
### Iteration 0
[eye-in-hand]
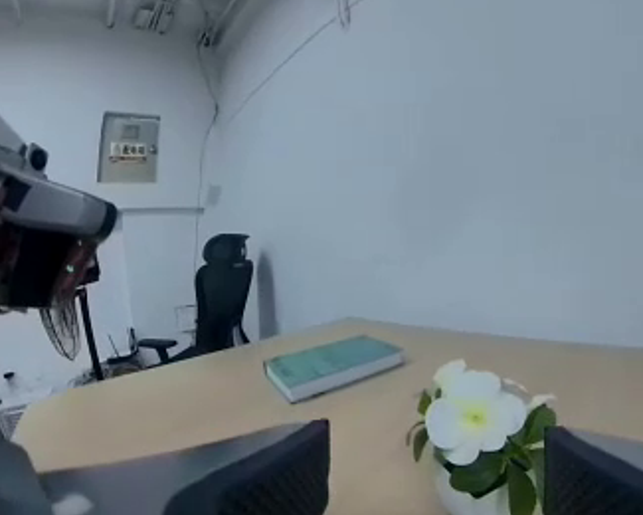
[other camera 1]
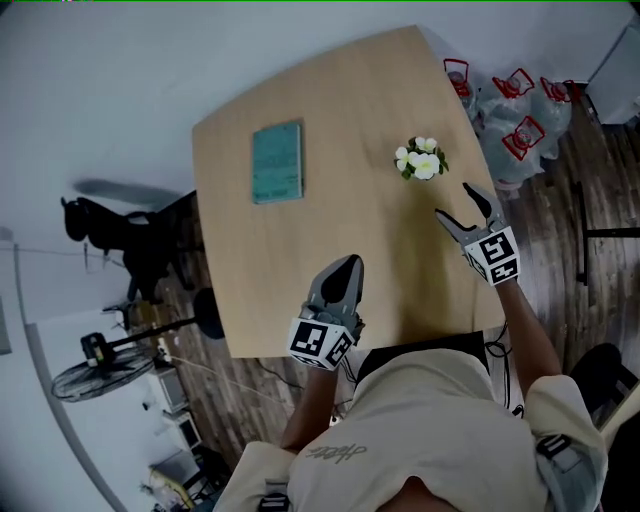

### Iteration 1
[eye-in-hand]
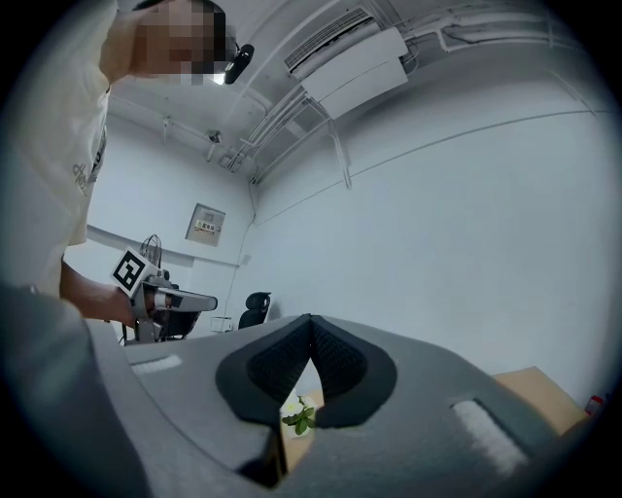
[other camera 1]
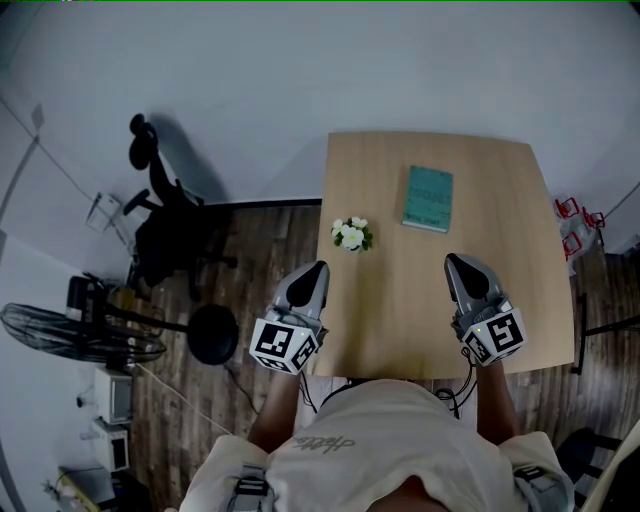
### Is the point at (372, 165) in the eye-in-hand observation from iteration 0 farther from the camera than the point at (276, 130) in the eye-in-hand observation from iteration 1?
nope

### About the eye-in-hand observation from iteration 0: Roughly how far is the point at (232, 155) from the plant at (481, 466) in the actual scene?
2344 millimeters

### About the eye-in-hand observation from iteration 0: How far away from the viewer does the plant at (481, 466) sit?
151 millimeters

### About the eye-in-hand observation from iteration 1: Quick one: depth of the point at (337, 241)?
1070 millimeters

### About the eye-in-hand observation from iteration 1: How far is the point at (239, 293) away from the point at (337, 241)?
1592 millimeters

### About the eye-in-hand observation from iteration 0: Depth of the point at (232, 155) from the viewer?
2201 millimeters

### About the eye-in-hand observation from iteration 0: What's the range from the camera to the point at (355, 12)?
1131 millimeters

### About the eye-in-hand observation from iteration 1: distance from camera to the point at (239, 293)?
1874 millimeters

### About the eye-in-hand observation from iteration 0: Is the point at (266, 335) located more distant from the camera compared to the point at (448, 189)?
yep

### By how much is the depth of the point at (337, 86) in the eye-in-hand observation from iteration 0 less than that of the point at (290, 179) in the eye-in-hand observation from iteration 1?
597 millimeters

